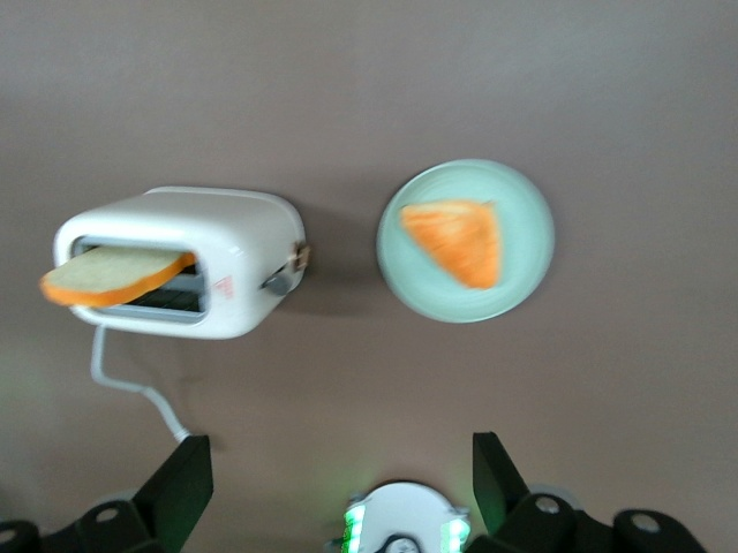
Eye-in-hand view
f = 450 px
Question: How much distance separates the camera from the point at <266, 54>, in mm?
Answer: Close to 512 millimetres.

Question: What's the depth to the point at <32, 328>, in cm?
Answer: Around 70.4 centimetres.

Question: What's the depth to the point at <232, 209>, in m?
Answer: Looks like 0.486 metres.

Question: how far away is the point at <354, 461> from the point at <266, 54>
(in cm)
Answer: My estimate is 58.6 centimetres.

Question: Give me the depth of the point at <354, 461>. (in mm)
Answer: Depth: 697 millimetres.

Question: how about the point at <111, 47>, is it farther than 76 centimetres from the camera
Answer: no

